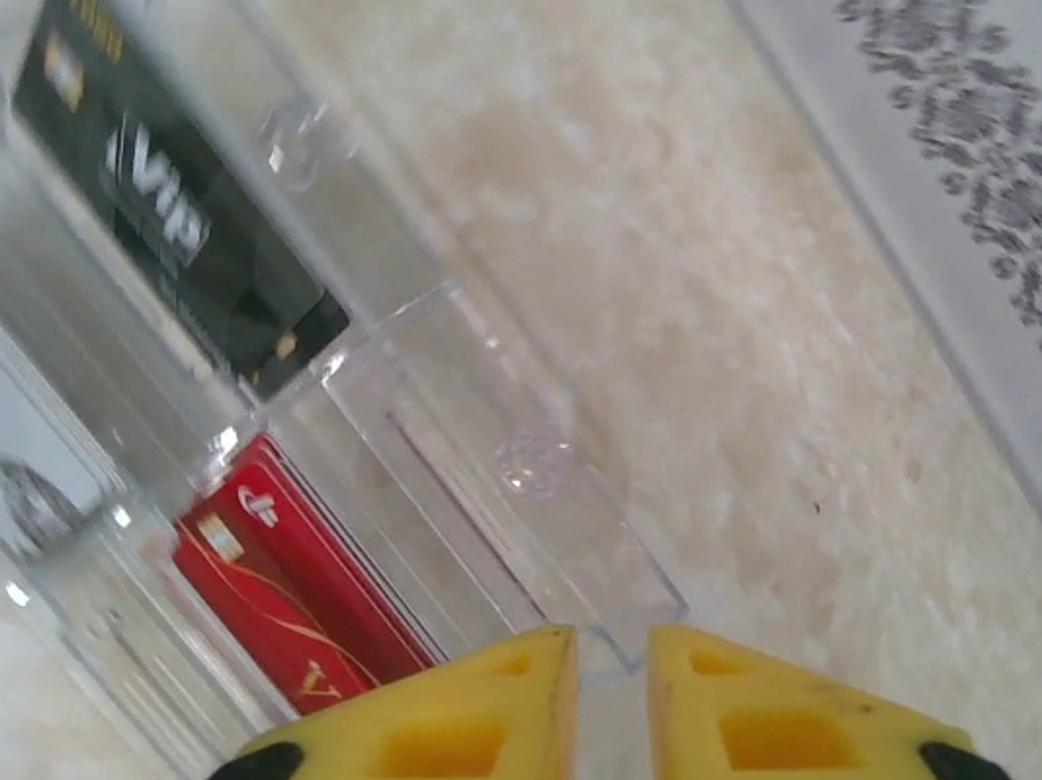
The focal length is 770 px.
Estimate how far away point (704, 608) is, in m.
0.315
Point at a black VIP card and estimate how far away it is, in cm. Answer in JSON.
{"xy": [94, 98], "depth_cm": 16.7}
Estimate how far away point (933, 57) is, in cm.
43.1
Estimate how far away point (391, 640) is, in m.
0.174
